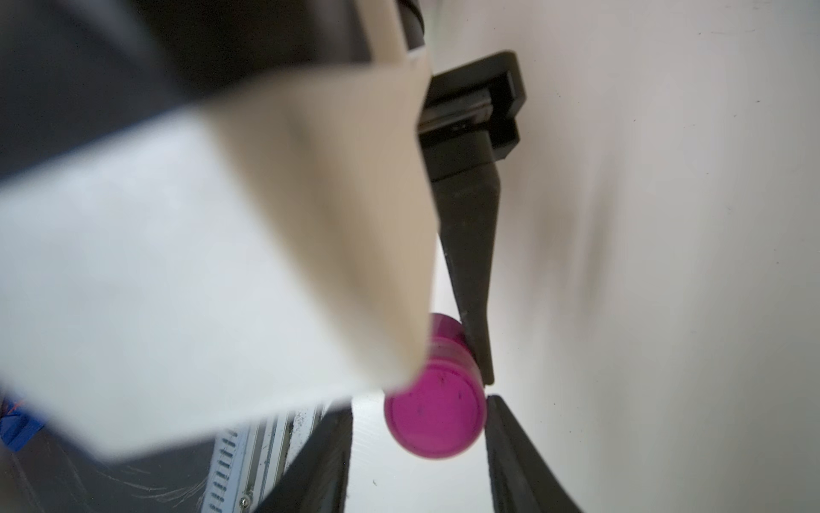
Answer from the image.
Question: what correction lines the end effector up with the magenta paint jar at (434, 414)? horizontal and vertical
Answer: Right 0.7 cm, then up 0.2 cm

